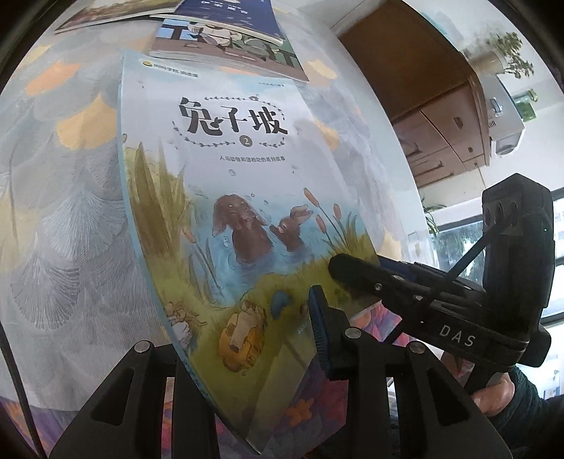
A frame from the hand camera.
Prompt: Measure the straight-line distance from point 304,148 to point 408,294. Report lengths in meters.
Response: Approximately 0.127 m.

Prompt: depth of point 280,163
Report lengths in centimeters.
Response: Somewhere near 13.8 cm.

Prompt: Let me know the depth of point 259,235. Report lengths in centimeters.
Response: Close to 11.4 cm.

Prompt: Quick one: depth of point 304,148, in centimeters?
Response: That's 15.9 cm.

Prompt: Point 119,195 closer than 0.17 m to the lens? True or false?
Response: True

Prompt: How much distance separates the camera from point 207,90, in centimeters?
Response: It's roughly 12.3 cm from the lens.

